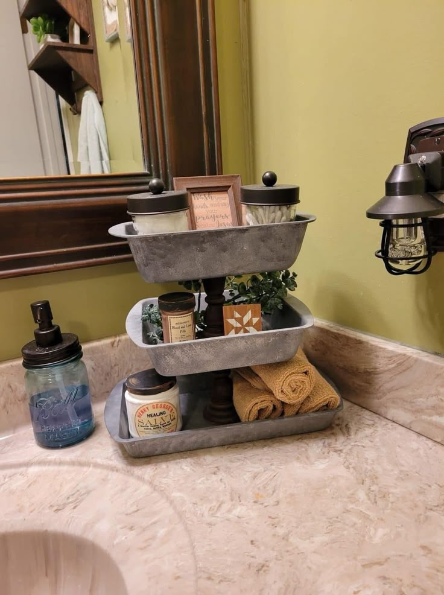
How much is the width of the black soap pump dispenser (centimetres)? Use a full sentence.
The true width of the black soap pump dispenser is 7.3 centimetres.
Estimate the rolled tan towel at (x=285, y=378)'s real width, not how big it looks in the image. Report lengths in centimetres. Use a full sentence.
The real-world width of the rolled tan towel at (x=285, y=378) is close to 8.5 centimetres.
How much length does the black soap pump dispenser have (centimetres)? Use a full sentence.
A ruler laid along the black soap pump dispenser would read about 17.5 centimetres.
